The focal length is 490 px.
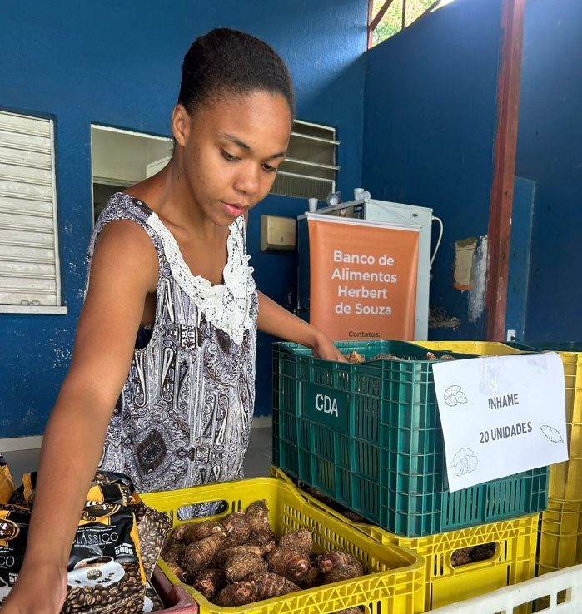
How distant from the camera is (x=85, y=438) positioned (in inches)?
24.0

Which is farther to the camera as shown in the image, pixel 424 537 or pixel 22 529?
pixel 424 537

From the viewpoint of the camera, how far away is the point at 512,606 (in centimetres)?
73

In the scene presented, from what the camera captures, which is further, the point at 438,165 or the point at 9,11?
the point at 438,165

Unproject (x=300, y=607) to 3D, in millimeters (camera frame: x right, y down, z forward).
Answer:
(12, 392, 636)

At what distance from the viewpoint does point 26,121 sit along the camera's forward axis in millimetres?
3355

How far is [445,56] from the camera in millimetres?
3818

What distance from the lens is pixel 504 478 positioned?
3.14 feet

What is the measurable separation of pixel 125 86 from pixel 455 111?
2495 millimetres

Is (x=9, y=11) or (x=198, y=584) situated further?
(x=9, y=11)

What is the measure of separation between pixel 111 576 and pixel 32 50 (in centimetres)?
376

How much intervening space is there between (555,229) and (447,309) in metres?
1.41

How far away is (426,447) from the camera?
85 cm

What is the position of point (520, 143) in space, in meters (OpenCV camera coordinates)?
(2.22, -1.58, 4.73)

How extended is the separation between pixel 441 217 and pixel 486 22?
1391 millimetres

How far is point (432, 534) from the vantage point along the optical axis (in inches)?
33.9

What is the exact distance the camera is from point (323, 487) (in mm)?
1104

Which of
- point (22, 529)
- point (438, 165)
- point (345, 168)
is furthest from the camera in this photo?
point (345, 168)

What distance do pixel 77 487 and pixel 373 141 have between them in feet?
14.7

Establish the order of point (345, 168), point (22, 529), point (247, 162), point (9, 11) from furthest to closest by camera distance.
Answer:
1. point (345, 168)
2. point (9, 11)
3. point (247, 162)
4. point (22, 529)

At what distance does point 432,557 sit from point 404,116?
4.01 meters

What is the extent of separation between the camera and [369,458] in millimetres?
950

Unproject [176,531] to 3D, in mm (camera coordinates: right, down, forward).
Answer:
(-240, 473, 1030)
